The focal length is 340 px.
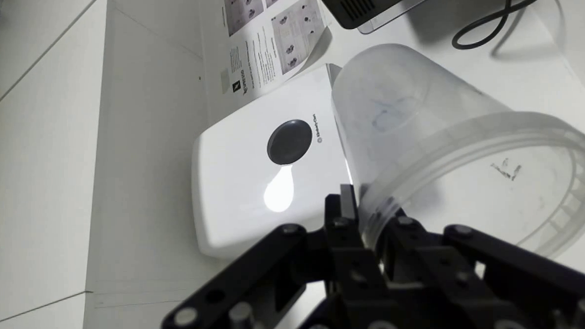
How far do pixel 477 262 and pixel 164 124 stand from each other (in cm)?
69.7

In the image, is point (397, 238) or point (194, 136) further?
point (194, 136)

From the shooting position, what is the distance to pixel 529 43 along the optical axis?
487mm

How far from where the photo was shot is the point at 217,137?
2.056 feet

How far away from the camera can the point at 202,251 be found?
0.600m

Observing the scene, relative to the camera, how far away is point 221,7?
95.3 cm

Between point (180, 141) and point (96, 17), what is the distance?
308 millimetres

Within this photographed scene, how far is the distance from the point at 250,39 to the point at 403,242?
0.822 m

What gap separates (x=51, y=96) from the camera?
2.432 feet

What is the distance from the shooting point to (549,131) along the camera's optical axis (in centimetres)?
12.8

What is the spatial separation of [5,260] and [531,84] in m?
0.962

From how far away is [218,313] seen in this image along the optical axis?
0.274ft

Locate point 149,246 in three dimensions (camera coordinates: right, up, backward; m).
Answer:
(-0.245, -0.141, -0.576)

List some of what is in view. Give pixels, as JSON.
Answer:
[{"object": "transparent cup", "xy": [409, 92]}]

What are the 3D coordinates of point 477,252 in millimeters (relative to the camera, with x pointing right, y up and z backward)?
(61, -29, -111)

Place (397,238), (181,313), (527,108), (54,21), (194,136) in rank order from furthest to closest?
(54,21), (194,136), (527,108), (397,238), (181,313)

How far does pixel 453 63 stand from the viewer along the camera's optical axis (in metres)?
0.543

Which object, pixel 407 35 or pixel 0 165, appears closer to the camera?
pixel 407 35
